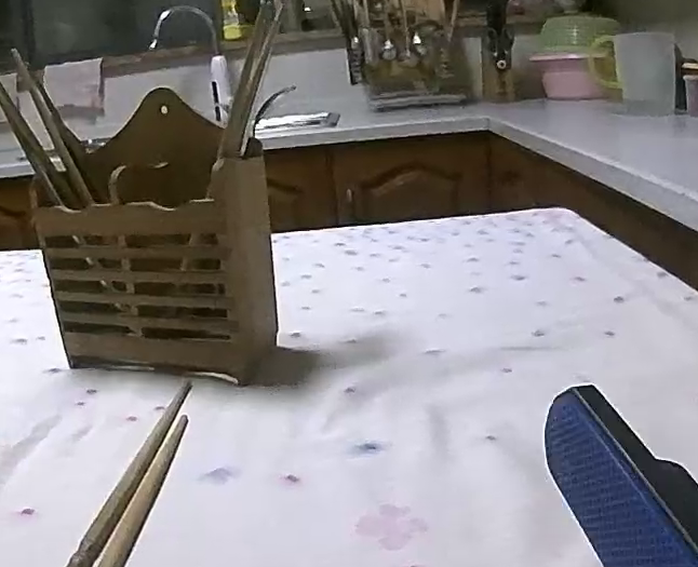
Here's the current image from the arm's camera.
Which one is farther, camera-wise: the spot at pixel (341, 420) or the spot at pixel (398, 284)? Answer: I think the spot at pixel (398, 284).
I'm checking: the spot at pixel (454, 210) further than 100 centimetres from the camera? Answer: Yes
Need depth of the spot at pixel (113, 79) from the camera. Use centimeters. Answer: Its depth is about 191.2 centimetres.
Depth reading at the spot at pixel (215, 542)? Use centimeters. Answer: 25.9 centimetres.
